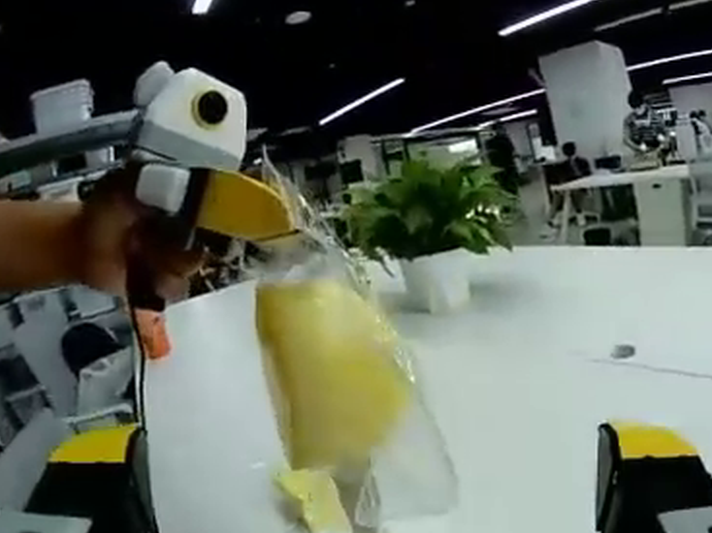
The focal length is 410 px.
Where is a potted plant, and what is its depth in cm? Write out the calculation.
Position in the image: (433, 216)
Endpoints: (400, 258), (485, 168)
Span in the image = √((485 - 400)² + (258 - 168)²) = 124 px
Actual span ≈ 26.4 cm
Depth = focal length · actual span / span in the image = 410 · 26.4 / 124 = 87.3 cm
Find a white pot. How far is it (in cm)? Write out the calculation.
Position in the image: (437, 280)
Endpoints: (407, 289), (468, 277)
Span in the image = √((468 - 407)² + (289 - 277)²) = 62 px
Actual span ≈ 13.4 cm
Depth = focal length · actual span / span in the image = 410 · 13.4 / 62 = 88.6 cm
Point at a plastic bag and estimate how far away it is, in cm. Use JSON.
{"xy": [356, 423], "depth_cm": 13.4}
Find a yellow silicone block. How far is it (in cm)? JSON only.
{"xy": [342, 386], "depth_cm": 13.4}
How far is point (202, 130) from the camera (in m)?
0.234
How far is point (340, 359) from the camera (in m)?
0.135
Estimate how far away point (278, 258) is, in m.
0.159
